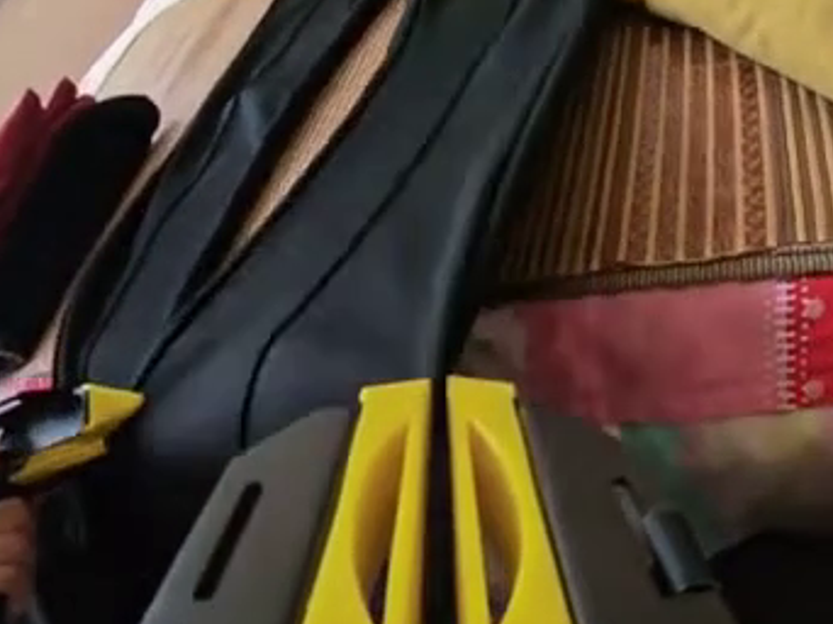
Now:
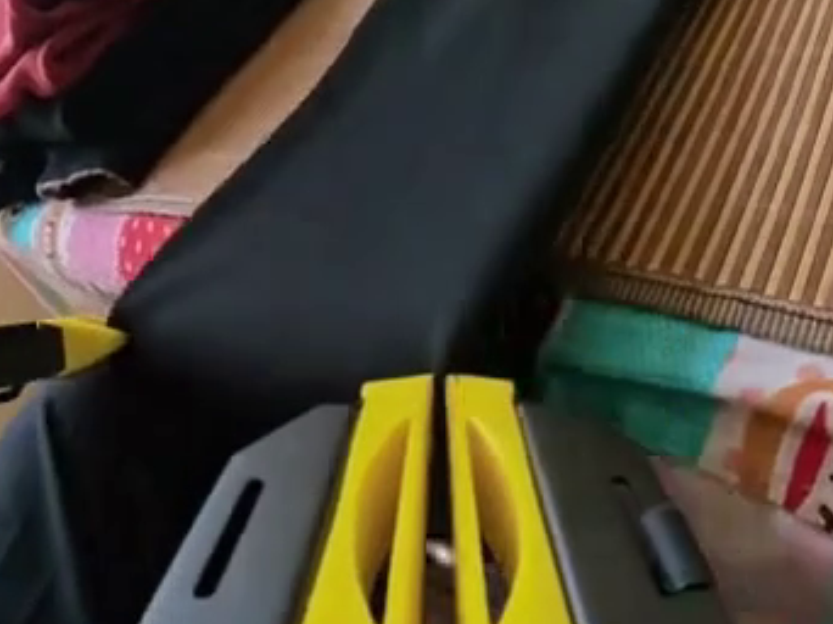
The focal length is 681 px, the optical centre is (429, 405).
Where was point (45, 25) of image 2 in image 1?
out of view
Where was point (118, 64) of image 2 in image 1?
out of view
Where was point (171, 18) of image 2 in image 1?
[30, 229]
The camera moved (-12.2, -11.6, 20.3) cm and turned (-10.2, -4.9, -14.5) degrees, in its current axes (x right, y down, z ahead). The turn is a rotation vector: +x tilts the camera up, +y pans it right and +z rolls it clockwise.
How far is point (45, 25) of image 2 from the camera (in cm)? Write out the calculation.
In image 1: out of view, so can't triangulate
Estimated depth ~ 53.7 cm
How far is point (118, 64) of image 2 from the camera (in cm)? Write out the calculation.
In image 1: out of view, so can't triangulate
Estimated depth ~ 59.5 cm
